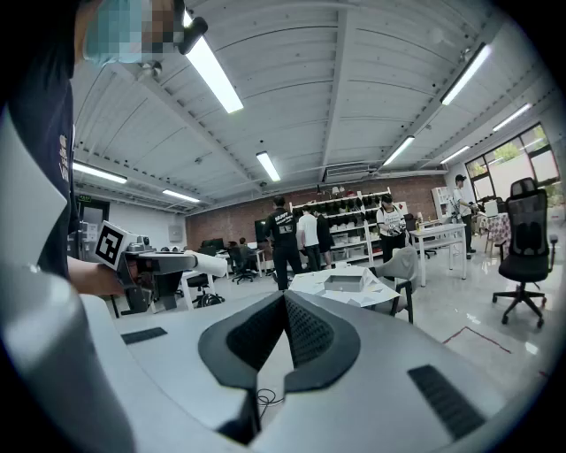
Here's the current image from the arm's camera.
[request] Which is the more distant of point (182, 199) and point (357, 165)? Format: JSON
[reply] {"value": "point (182, 199)"}
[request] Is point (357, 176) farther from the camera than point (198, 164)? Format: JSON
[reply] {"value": true}
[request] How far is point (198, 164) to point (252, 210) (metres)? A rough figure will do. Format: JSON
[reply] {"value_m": 2.4}
